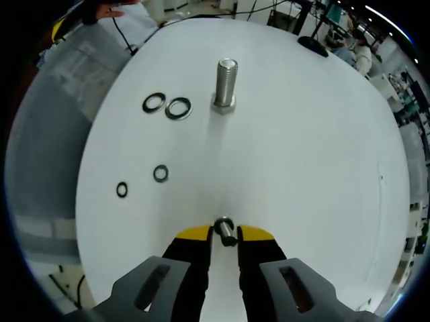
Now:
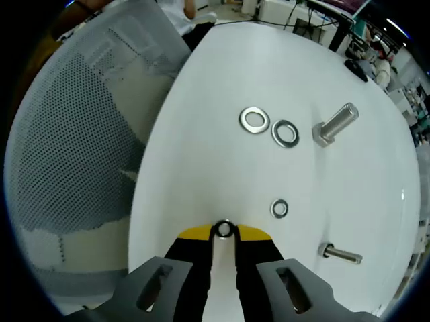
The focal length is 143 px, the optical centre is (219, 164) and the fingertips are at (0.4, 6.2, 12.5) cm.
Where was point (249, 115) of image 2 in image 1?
[150, 98]
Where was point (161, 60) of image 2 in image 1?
[106, 72]
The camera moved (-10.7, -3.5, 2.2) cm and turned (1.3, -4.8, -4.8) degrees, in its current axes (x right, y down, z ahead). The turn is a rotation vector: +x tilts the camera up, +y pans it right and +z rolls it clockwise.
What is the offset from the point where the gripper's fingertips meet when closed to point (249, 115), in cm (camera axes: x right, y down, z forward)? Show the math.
Same point in image 1: (150, 98)
Lens distortion: too large to triangulate
Depth ≈ 15.5 cm
Right of the camera ≈ 3.4 cm
Down from the camera ≈ -5.6 cm
From the fingertips = (right, down, depth) − fingertips = (3.4, -5.6, 15.5) − (0.4, 6.2, 12.5) = (3.0, -11.8, 3.0) cm
Between the fingers? no
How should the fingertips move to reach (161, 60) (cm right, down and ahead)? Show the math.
Same point in image 1: (106, 72)
Lens distortion: too large to triangulate
Depth ≈ 17.5 cm
Right of the camera ≈ -9.6 cm
Down from the camera ≈ -17.1 cm
From the fingertips = (right, down, depth) − fingertips = (-9.6, -17.1, 17.5) − (0.4, 6.2, 12.5) = (-10.0, -23.3, 5.0) cm
Between the fingers? no
